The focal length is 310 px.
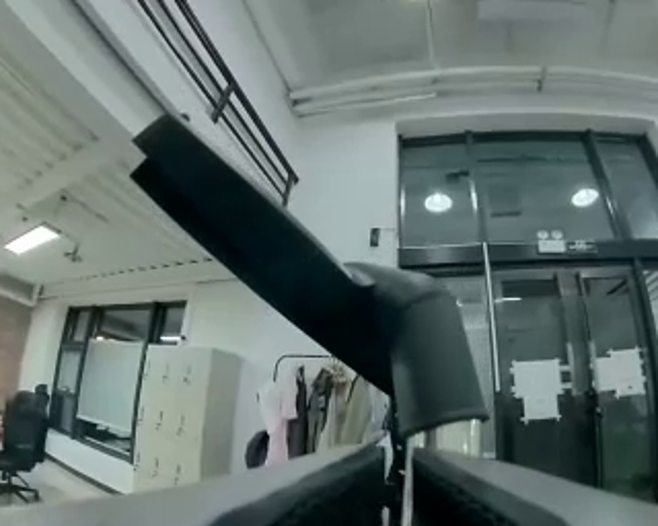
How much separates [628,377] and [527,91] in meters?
3.625

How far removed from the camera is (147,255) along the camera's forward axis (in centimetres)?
365.1

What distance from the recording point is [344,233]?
3.289 meters

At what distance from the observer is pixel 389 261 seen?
9.740 ft

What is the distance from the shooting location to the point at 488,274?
9.201ft

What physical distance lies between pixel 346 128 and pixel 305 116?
643mm

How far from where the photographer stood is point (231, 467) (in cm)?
262.3

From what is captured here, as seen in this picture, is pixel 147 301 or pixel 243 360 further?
pixel 147 301

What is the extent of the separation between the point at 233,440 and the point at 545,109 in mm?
5207

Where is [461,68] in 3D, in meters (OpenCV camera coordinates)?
(1.499, -2.422, 3.279)

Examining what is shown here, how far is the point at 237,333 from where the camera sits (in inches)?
126.91

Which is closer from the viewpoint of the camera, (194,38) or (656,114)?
(194,38)

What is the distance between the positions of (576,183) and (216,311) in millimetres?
4488

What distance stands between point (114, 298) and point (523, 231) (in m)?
5.656

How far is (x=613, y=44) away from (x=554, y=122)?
137.5 centimetres

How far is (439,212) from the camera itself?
11.104 feet

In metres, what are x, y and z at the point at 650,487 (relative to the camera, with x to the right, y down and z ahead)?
(2.765, 2.000, 1.396)

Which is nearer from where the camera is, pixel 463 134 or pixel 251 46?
pixel 251 46

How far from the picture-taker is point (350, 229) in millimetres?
3289

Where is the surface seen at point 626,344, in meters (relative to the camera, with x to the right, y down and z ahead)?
(2.781, 0.732, 2.048)

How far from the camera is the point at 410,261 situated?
3.126m
